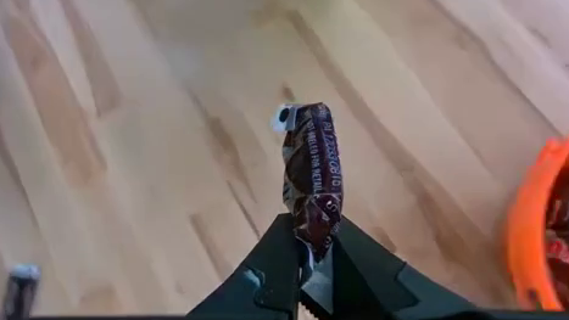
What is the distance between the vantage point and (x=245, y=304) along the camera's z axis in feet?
0.197

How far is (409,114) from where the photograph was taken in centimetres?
31.3

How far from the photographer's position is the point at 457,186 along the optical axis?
29.4cm

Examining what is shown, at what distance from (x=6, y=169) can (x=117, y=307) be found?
0.182 m

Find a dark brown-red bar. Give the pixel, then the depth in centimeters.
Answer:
(312, 180), 9.8 centimeters

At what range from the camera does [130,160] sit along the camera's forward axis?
0.356m

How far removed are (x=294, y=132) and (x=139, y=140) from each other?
0.279 m

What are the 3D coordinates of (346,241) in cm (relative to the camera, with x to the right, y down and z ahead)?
(1.3, 1.8, 8.6)

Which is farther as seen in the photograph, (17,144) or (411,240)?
(17,144)

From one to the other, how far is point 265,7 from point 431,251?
9.84 inches

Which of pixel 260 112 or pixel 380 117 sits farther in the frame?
pixel 260 112

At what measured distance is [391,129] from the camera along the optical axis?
31.3cm

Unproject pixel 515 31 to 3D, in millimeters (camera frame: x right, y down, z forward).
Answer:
(180, -101, 309)

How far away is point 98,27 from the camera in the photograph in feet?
1.294

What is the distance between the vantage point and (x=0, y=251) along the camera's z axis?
36.4cm

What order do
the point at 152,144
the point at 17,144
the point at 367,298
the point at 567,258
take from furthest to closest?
the point at 17,144 → the point at 152,144 → the point at 567,258 → the point at 367,298

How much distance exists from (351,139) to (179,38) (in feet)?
0.617

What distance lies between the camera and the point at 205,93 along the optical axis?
0.354 m
